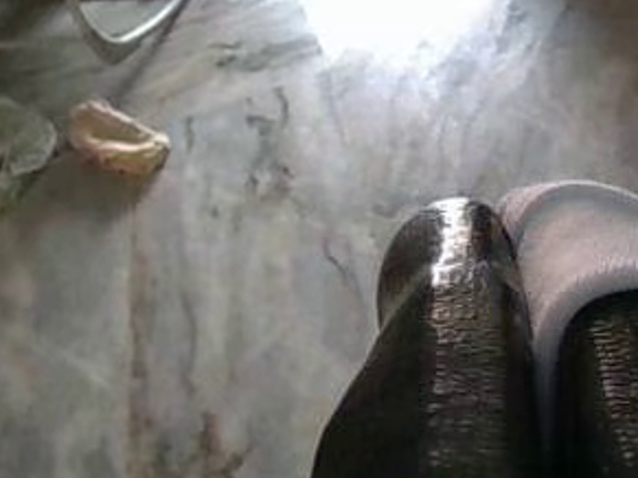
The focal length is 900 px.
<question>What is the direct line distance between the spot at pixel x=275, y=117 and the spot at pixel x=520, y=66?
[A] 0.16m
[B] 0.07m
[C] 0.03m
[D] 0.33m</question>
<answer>[D] 0.33m</answer>
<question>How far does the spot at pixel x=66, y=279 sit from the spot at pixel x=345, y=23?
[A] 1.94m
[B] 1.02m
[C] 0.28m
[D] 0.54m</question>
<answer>[D] 0.54m</answer>
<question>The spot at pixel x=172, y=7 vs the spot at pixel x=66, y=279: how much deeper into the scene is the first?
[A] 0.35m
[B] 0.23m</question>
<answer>[A] 0.35m</answer>
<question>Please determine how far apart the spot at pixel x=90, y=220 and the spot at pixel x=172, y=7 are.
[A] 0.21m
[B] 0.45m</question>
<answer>[B] 0.45m</answer>
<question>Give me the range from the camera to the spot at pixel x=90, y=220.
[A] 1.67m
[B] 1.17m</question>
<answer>[B] 1.17m</answer>
